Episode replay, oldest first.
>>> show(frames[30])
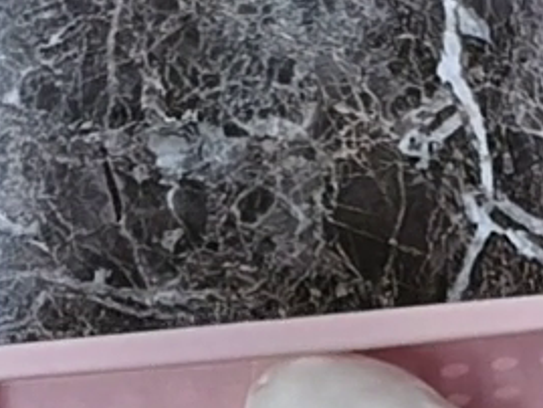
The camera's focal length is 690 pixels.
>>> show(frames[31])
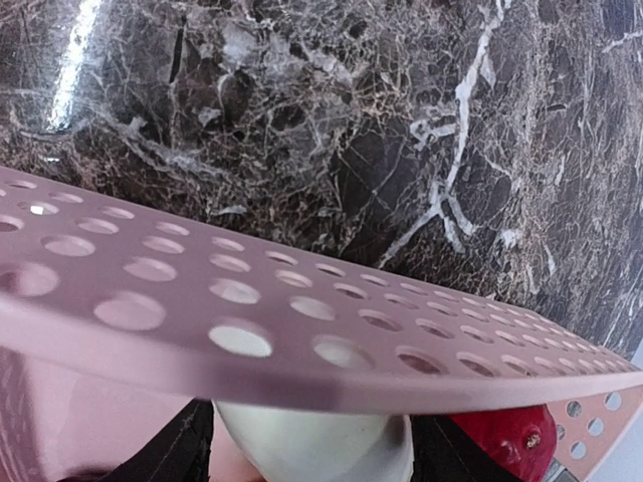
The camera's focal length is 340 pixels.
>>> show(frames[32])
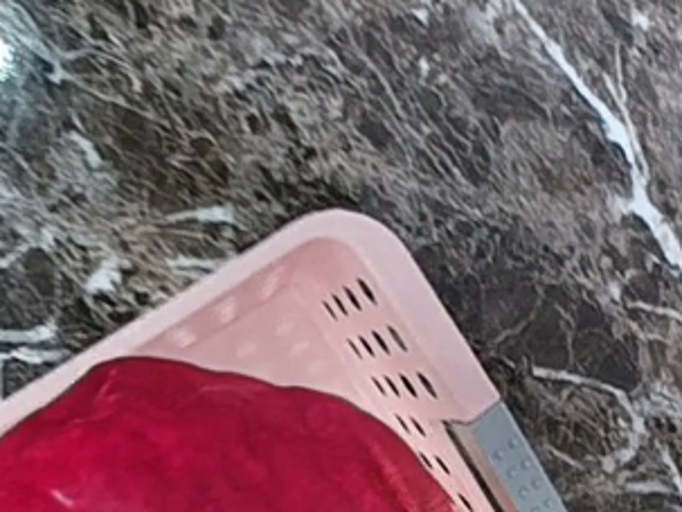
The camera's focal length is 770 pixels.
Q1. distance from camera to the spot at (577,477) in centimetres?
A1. approximately 27.9 cm

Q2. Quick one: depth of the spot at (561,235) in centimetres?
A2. approximately 28.9 cm

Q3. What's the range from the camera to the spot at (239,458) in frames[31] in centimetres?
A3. approximately 13.2 cm

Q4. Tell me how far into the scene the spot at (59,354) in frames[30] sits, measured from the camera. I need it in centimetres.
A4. approximately 10.3 cm

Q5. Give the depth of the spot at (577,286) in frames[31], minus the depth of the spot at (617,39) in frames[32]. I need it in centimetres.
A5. -13.4 cm

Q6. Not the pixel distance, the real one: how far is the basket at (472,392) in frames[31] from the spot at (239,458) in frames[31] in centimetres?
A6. approximately 13.0 cm

